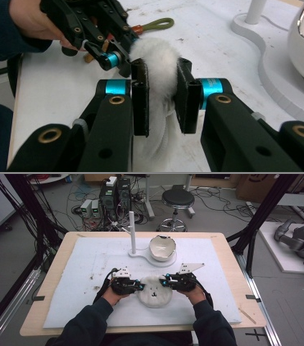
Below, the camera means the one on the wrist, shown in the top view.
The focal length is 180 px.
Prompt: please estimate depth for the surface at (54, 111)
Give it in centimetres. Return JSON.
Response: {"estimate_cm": 21.9}

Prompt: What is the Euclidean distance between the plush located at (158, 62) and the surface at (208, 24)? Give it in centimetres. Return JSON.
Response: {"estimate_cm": 26.8}

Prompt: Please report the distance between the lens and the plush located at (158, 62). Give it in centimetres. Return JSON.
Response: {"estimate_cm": 9.7}

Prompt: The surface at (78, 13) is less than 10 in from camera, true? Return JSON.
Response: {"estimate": true}

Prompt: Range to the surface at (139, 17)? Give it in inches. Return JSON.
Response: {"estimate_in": 14.5}

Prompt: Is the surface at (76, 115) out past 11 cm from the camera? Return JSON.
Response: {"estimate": true}

